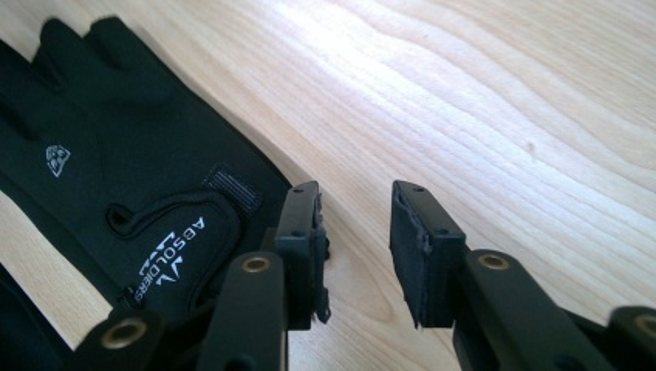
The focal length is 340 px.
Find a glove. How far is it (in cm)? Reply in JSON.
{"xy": [149, 190], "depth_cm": 14.7}
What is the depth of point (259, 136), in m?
0.176
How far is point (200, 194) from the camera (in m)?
0.136
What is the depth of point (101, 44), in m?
0.182
